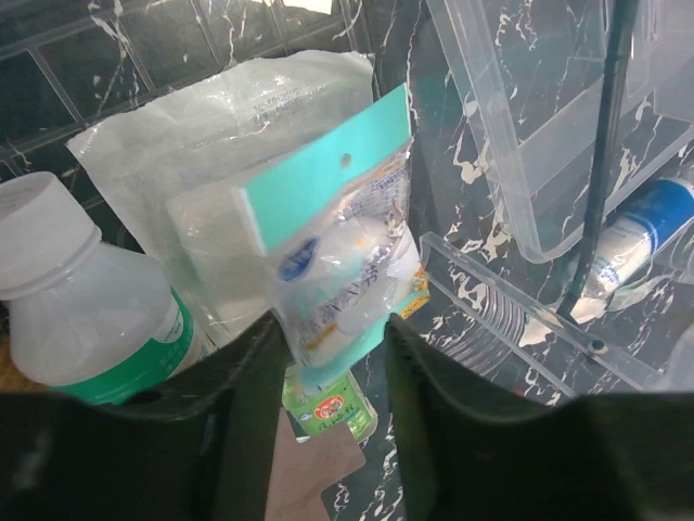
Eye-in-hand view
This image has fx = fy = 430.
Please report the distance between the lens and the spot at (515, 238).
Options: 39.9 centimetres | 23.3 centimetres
23.3 centimetres
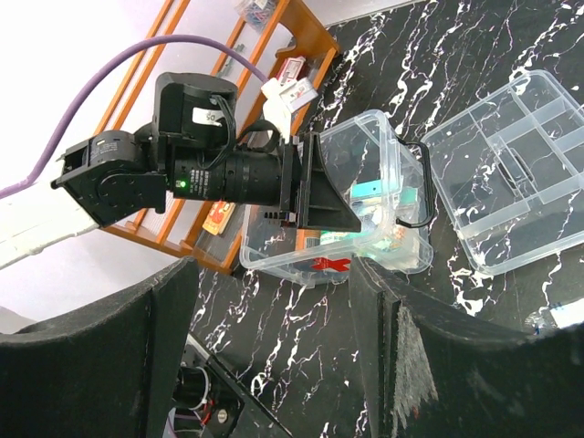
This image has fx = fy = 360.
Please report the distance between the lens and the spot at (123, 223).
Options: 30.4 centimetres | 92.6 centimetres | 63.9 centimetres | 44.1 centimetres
63.9 centimetres
